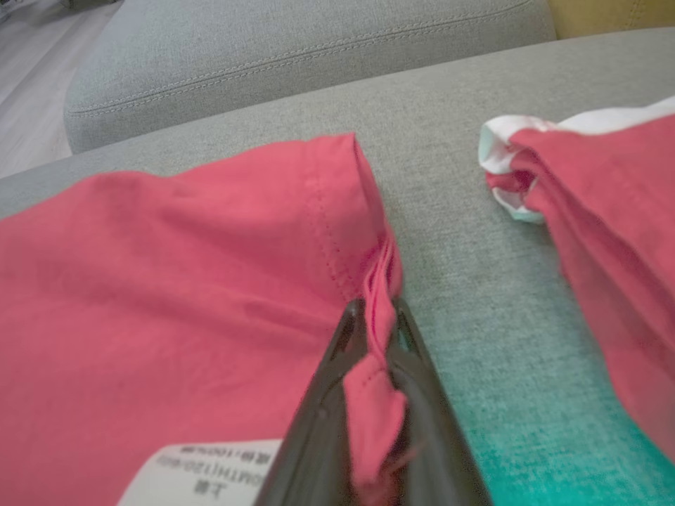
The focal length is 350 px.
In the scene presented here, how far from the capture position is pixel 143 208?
0.12m

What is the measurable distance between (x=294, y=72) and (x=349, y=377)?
1.139ft

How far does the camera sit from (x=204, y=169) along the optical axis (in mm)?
128

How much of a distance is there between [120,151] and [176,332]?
0.554 ft

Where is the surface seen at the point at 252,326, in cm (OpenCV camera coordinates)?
(-2.4, 2.1, 10.0)

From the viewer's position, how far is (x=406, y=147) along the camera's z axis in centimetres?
15.8

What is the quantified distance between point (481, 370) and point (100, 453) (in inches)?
4.00

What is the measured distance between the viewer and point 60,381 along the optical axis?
0.10m

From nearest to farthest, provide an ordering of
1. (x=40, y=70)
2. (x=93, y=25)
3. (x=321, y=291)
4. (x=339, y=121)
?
(x=321, y=291)
(x=339, y=121)
(x=40, y=70)
(x=93, y=25)

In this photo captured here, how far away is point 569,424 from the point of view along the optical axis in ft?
0.25

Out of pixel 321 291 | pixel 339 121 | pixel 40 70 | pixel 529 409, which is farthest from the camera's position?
pixel 40 70

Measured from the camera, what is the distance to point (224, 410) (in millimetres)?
90

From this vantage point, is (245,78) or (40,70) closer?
(245,78)

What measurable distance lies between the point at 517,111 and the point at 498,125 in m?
0.08

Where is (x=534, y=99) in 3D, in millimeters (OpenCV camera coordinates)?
(98, -77, 168)

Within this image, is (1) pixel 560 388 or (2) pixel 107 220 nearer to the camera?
(1) pixel 560 388

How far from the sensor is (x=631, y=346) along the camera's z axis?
0.07 meters

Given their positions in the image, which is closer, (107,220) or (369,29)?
(107,220)

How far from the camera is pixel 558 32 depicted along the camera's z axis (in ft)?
1.23

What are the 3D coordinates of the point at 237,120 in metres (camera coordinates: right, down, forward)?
(-0.059, -0.079, 0.220)

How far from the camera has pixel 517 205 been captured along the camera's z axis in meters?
0.11

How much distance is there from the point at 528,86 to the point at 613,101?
4.2 centimetres

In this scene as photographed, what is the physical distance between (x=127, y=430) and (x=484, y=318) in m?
0.10
